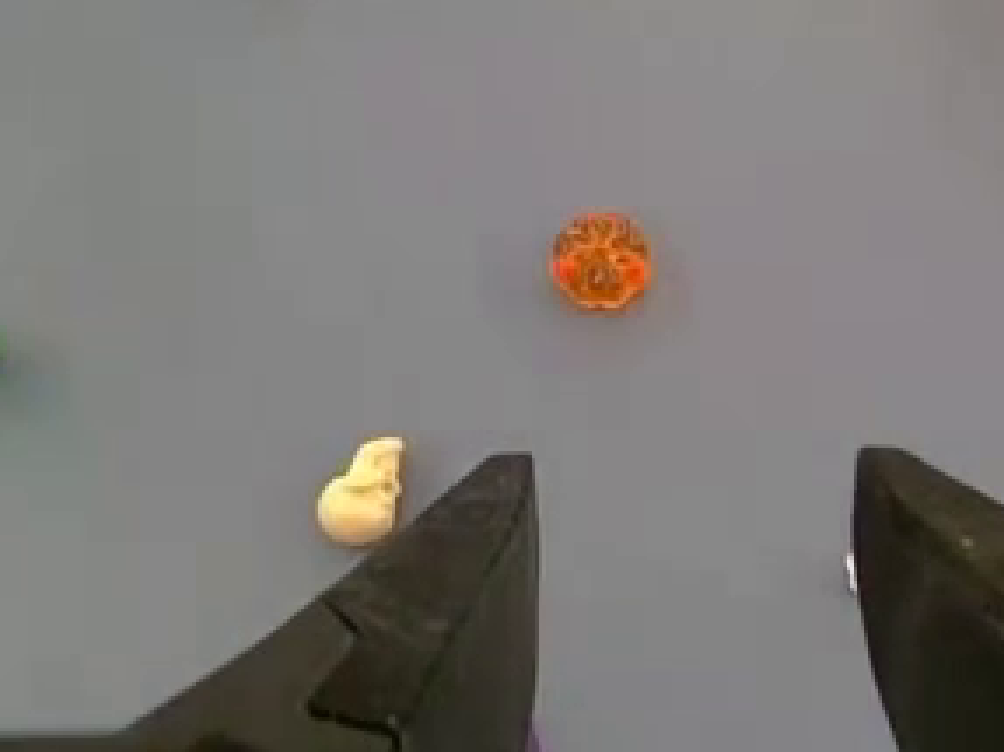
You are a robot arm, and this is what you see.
Prompt: If this photo were turned upside down, which would then appear lower in it: the orange pumpkin or the pale skull?
Response: the orange pumpkin

Prompt: Would pushing the pale skull toward the orange pumpkin send it rightward in this image?
Response: yes

Prompt: Sweeping across the picture rightward, which of the orange pumpkin or the pale skull gets touched last?
Response: the orange pumpkin

Prompt: If the picture were mirrored top-to-bottom, would the pale skull then sit nearer the bottom edge than the orange pumpkin?
Response: no

